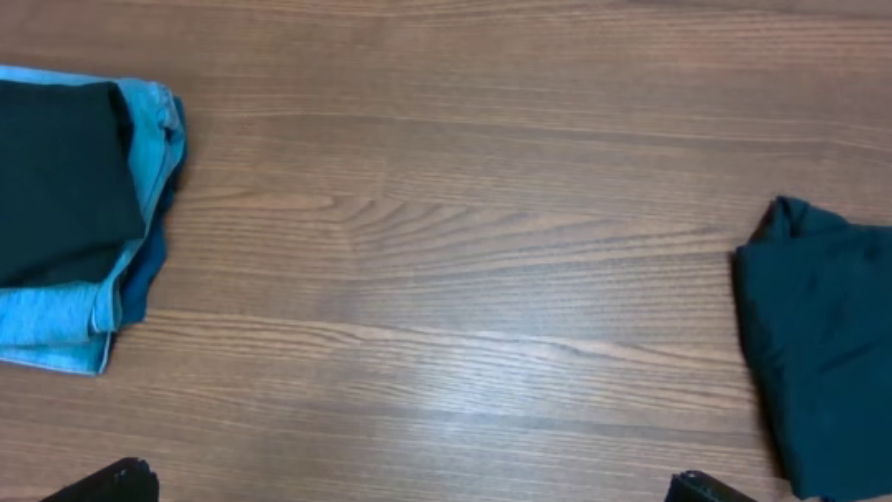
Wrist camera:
Answer left or right: which side of the hand is the dark garment seen at (x=12, y=212) on in the photo? -> Left
Seen in this image, does the gripper lie right or left of the cloth seen at (x=42, y=328)? -> Right
Does moving the gripper forward 70 cm result in the fingertips passing the dark garment seen at (x=12, y=212)? Return a boolean. -> True
In this photo, which way must the cloth seen at (x=42, y=328) travel vertically to reach the dark garment seen at (x=12, y=212): up or down? -> Up
